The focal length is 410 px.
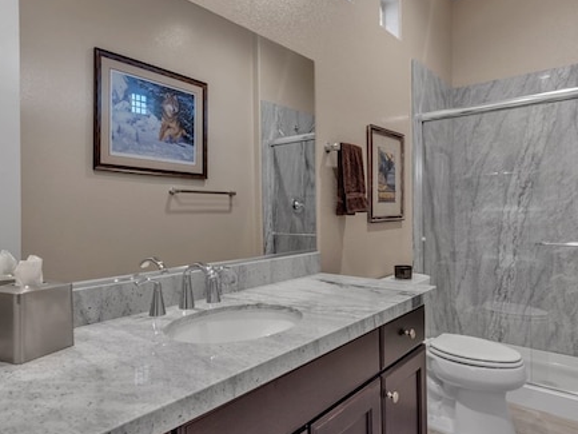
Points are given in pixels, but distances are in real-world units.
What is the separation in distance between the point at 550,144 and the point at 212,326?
2.79 metres

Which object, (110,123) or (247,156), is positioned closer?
(110,123)

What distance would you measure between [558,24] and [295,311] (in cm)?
315

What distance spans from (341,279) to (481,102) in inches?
97.1

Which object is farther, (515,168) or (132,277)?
(515,168)

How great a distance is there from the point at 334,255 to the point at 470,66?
2375mm

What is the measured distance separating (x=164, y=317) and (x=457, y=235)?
271 cm

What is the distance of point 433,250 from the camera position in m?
3.06

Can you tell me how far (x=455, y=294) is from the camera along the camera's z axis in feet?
10.2

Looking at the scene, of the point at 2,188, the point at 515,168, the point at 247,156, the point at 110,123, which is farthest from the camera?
the point at 515,168

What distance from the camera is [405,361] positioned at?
1.41 m

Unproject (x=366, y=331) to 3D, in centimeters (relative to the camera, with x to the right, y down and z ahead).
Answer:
(22, 32, 115)

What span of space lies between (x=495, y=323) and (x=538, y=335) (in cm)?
27

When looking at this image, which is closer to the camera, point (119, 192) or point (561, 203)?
point (119, 192)

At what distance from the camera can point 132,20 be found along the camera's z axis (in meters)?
1.22

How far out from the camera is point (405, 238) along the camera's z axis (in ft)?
9.07

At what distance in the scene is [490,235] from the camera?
310 cm

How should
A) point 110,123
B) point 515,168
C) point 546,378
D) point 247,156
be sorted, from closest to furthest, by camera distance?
point 110,123 < point 247,156 < point 546,378 < point 515,168

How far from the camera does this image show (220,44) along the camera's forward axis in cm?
151

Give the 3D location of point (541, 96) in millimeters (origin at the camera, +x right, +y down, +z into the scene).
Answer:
(1578, -751, 2541)

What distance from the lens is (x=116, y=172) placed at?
118 cm

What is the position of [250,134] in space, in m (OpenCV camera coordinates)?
(-0.15, -0.33, 1.61)

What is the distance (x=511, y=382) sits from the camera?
1.97m
